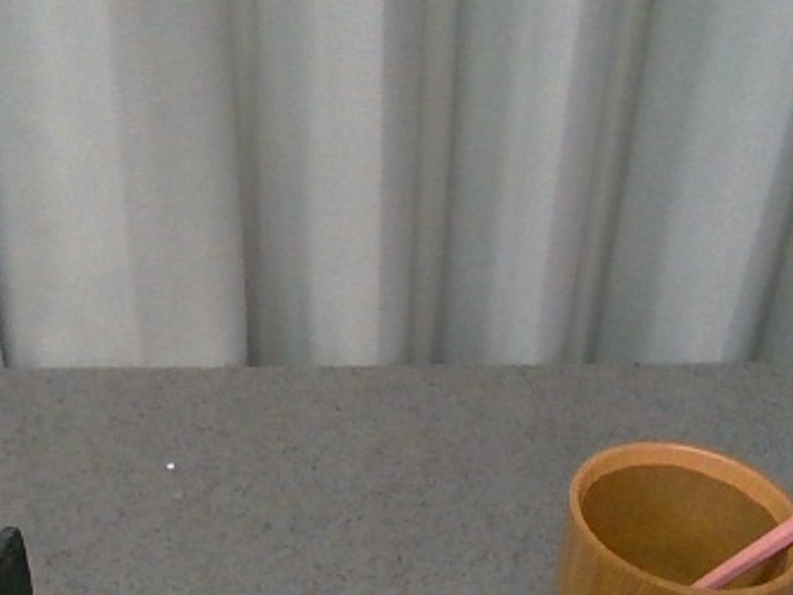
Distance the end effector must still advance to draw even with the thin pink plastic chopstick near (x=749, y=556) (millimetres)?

168 millimetres

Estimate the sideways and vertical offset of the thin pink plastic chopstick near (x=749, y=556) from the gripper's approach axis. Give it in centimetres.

Right by 14.1 centimetres, then down by 15.7 centimetres

